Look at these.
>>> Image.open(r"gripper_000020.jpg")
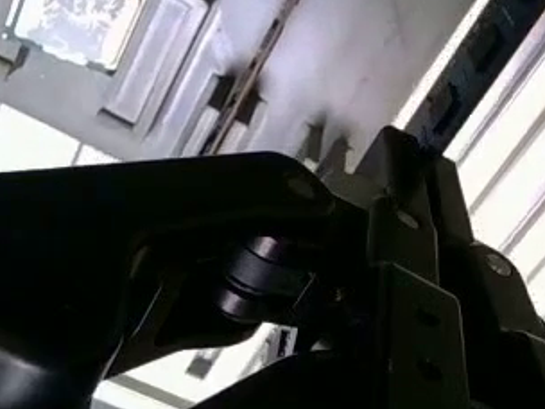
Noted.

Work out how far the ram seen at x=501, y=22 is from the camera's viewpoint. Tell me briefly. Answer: Estimated at 5.2 inches.
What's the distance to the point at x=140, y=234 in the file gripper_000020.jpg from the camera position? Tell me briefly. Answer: 3.6 inches, roughly.
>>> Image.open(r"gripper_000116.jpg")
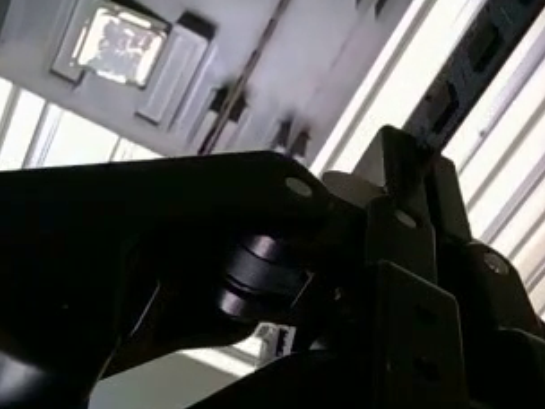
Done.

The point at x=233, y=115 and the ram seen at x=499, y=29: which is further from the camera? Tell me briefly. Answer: The point at x=233, y=115, it's more distant.
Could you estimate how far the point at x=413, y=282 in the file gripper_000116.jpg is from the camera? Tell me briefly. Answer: It's roughly 3.7 inches from the lens.
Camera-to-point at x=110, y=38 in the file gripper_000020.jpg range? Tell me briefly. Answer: Looks like 9.3 inches.
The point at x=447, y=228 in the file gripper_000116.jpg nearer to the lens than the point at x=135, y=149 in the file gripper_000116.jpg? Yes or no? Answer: yes
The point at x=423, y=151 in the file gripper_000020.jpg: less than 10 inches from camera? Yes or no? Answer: yes
